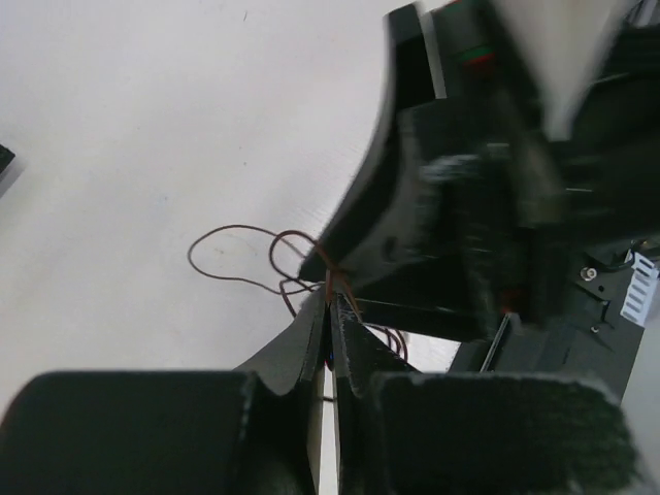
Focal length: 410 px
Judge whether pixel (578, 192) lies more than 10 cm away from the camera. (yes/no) No.
